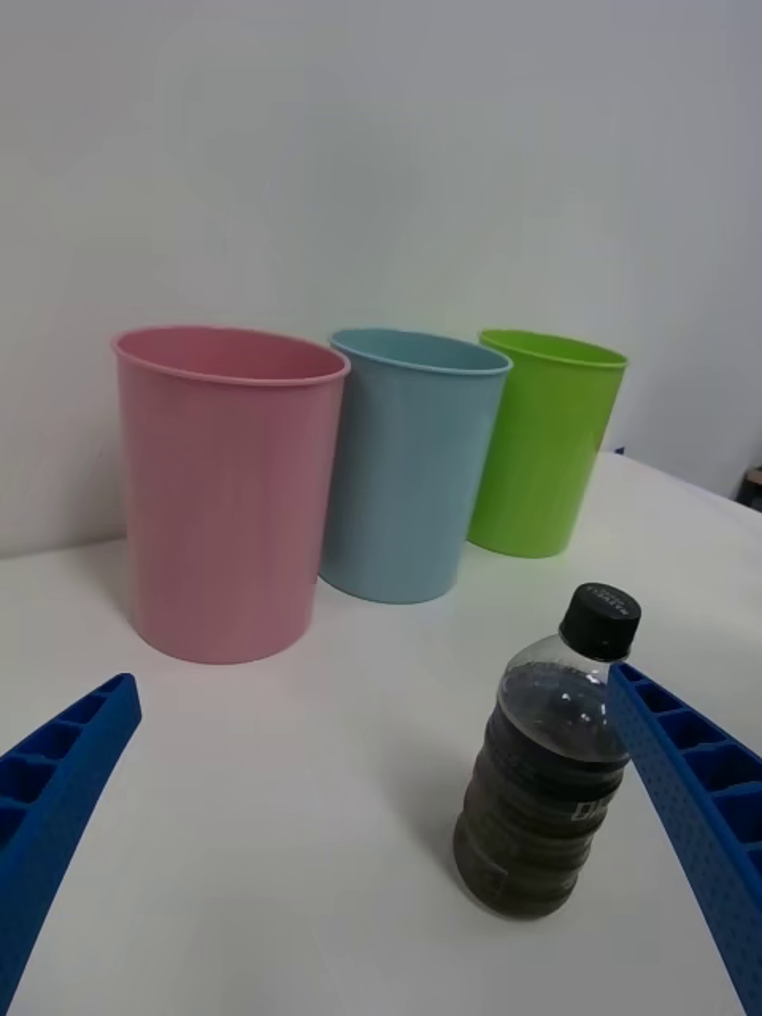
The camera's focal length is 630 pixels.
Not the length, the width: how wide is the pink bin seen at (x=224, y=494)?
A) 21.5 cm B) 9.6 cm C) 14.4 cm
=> C) 14.4 cm
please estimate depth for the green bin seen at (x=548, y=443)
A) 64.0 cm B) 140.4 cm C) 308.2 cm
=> A) 64.0 cm
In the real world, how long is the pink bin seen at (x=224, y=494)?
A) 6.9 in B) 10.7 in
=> B) 10.7 in
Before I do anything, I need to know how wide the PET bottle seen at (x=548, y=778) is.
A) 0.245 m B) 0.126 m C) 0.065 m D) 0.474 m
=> C) 0.065 m
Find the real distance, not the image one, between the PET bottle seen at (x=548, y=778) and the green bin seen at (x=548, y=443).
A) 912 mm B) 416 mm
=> B) 416 mm
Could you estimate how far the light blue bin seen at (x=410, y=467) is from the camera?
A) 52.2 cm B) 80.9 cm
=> A) 52.2 cm
